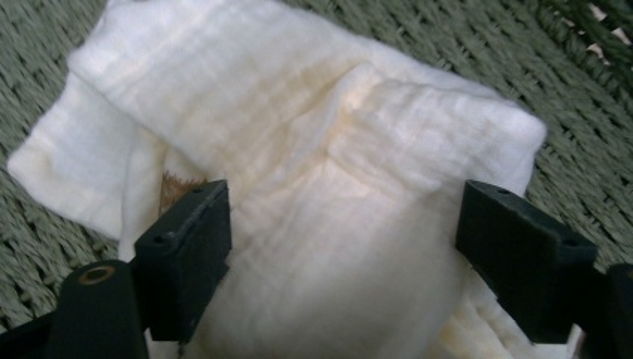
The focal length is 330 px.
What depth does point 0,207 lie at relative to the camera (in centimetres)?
12.7

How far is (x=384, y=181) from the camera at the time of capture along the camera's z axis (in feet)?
0.323

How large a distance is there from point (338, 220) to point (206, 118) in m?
0.052

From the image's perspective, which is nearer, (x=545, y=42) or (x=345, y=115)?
(x=345, y=115)

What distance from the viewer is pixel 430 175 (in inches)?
3.79

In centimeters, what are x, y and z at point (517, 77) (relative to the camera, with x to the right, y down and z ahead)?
(7.8, -4.0, 12.5)

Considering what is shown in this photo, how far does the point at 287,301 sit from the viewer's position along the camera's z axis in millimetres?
89

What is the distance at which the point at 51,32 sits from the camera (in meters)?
0.134

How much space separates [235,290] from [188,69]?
71mm

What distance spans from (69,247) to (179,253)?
93 mm

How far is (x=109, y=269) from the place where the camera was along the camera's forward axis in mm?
62

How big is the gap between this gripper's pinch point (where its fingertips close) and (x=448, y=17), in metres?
0.085

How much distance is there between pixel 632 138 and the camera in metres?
0.121

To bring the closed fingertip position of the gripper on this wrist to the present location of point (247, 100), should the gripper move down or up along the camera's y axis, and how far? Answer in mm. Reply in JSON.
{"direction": "up", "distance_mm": 33}

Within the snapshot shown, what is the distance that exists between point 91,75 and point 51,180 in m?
0.043

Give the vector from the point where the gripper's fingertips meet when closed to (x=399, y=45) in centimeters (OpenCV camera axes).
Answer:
(2.3, -6.0, 1.4)

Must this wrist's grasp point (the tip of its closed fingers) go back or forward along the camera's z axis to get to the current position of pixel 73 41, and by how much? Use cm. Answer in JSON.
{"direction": "forward", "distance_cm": 1.9}

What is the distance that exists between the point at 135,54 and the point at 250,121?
0.044 m

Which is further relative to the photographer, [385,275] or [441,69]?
[441,69]

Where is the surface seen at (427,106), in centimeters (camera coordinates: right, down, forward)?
(3.3, -2.2, 9.6)

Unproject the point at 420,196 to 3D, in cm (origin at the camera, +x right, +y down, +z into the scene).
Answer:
(3.1, 0.5, 9.7)

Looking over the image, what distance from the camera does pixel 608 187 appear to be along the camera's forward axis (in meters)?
0.119

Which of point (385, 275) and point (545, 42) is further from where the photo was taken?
point (545, 42)

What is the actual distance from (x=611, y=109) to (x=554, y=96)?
0.021 meters

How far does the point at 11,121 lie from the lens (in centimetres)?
13.1
